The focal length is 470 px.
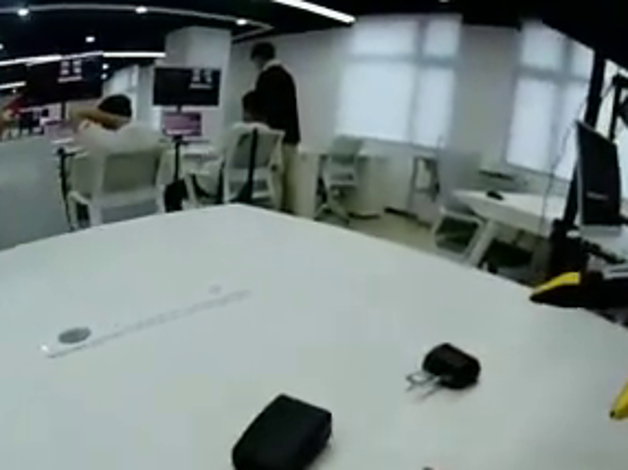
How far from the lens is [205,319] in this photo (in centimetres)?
53.9

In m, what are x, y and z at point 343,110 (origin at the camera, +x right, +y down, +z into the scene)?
(0.331, -1.457, 5.262)

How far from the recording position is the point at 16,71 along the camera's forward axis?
4875 millimetres

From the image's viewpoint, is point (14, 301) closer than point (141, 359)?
No

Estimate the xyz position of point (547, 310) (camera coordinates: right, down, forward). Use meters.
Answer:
(0.374, 0.101, 0.672)

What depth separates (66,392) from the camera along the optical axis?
369 millimetres

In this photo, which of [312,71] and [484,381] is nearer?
[484,381]

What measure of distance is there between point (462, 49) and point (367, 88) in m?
1.159

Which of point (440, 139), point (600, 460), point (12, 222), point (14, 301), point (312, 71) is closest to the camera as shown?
point (600, 460)

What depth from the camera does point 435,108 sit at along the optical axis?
176.59 inches

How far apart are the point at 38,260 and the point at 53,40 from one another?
5802 millimetres

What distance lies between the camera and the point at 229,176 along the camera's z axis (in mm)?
3010

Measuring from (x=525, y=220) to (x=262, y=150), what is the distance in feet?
6.039

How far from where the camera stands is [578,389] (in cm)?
43.7

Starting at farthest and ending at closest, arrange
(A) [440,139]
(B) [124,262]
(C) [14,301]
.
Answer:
1. (A) [440,139]
2. (B) [124,262]
3. (C) [14,301]

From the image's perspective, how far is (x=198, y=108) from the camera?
12.350 feet

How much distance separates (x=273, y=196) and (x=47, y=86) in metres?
2.007

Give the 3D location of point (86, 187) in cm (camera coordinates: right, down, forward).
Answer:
(-120.8, -32.3, 231.7)

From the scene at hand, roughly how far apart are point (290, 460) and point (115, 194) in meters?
2.329

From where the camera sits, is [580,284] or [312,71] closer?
[580,284]

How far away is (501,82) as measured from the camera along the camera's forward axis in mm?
4034

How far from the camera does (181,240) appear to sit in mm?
887

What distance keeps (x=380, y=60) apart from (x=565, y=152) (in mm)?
2203
